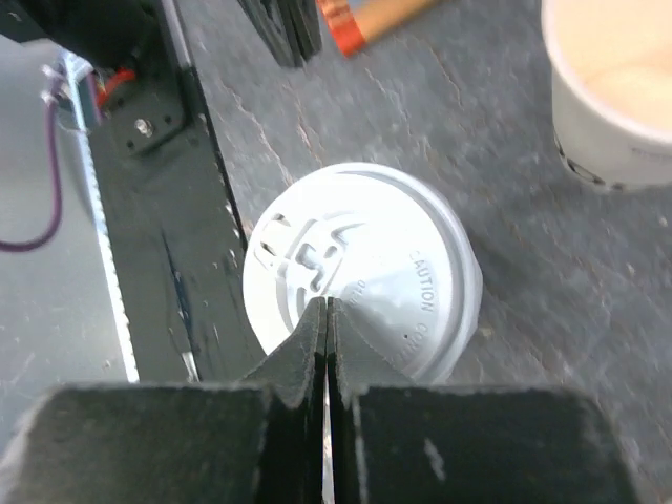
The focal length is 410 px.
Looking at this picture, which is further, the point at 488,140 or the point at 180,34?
the point at 180,34

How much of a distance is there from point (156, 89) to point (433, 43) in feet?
0.679

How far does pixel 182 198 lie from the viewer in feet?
0.996

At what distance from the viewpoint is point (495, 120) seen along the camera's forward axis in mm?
229

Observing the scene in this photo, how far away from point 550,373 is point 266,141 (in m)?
0.223

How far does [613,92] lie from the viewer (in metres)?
0.203

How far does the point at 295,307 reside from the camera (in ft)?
0.491

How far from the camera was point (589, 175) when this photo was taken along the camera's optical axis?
0.589 feet

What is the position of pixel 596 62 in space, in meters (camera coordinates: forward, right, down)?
(0.196, 0.127, -0.092)

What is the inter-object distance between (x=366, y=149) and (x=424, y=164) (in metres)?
0.038

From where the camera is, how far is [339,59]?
0.881 ft

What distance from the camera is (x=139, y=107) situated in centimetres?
31.9

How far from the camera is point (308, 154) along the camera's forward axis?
0.889 feet

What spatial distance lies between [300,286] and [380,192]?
0.144ft

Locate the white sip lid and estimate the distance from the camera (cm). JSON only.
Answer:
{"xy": [389, 285], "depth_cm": 13.8}

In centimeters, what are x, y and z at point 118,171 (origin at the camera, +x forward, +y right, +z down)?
(33.0, -17.5, -6.6)

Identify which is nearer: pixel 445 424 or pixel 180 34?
pixel 445 424

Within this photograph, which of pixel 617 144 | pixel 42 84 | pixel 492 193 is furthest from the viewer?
pixel 42 84
